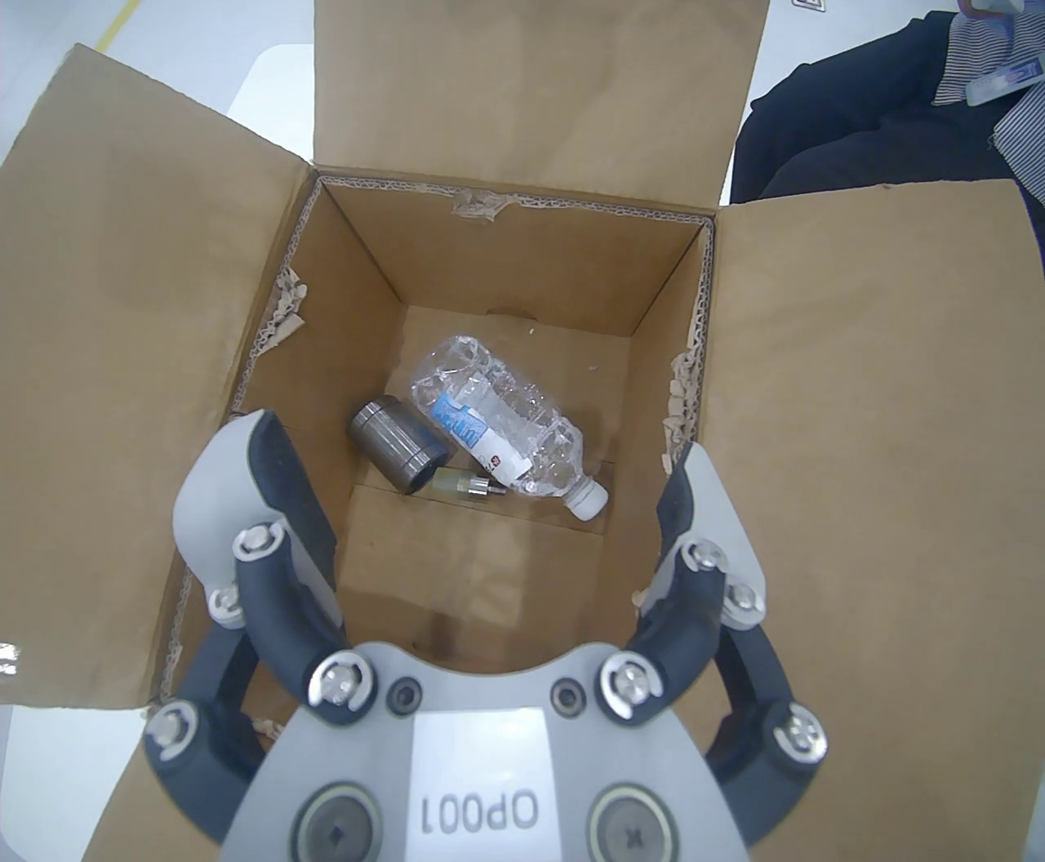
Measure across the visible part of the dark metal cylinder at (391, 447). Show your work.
Actual span ≈ 5.1 cm
Opposite edges: (374, 463), (422, 420)
Span in the image = √((422 − 374)² + (463 − 420)²) = 64 px
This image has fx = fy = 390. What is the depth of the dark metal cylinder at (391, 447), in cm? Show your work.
Depth = focal length × actual span ÷ span in the image = 390 × 5.1 ÷ 64 = 31.1 cm
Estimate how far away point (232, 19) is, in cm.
51.7
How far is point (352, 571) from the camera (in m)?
0.33
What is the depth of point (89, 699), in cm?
15.8
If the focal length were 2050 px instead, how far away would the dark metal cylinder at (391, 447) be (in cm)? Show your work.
Depth = focal length × actual span ÷ span in the image = 2050 × 5.1 ÷ 64 = 163.4 cm
